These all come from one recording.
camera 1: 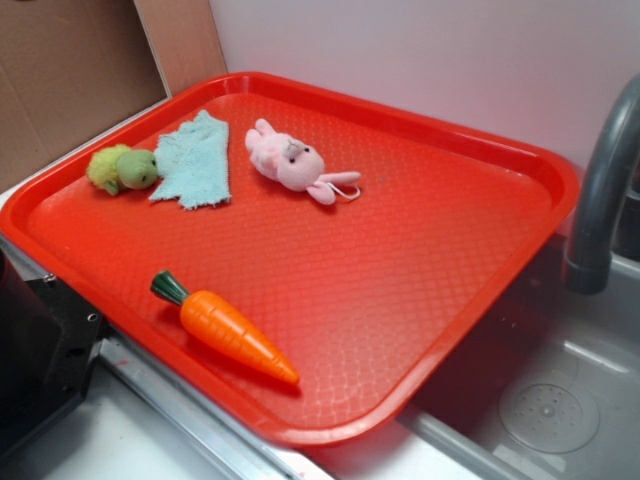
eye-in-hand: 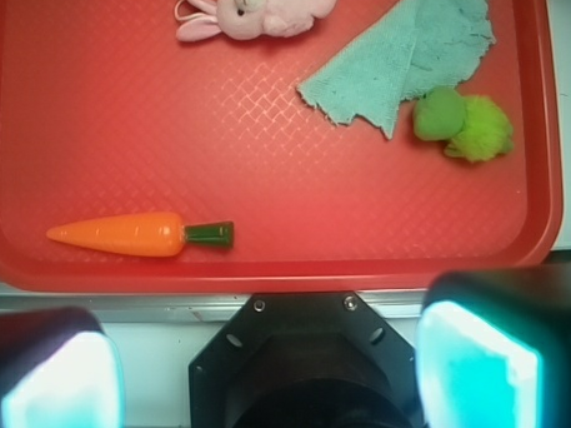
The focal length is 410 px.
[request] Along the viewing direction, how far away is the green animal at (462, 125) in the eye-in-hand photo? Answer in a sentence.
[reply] From where the picture was taken, the green animal at (462, 125) in the eye-in-hand photo is about 0.262 metres away.
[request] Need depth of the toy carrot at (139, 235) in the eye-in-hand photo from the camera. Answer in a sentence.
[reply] Looking through the camera, the toy carrot at (139, 235) in the eye-in-hand photo is about 0.262 metres away.
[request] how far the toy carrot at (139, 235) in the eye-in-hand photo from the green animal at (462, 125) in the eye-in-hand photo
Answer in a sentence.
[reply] A straight line from the toy carrot at (139, 235) in the eye-in-hand photo to the green animal at (462, 125) in the eye-in-hand photo would be 0.219 metres long.
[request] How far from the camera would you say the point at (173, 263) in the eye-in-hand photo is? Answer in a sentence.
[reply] The camera depth at the point at (173, 263) in the eye-in-hand photo is 0.279 metres.
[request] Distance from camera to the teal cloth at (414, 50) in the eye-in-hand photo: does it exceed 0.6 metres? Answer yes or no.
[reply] no
